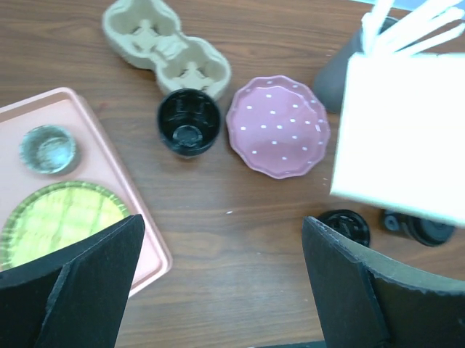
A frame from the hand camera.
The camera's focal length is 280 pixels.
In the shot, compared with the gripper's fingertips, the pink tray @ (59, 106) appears higher.
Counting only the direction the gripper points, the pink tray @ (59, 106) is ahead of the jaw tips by 30.5 cm.
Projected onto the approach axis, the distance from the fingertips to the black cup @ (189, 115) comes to 28.7 cm.
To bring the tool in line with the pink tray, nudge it left.
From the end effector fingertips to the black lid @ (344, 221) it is 39.9 cm.
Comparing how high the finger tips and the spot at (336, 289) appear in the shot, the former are higher.
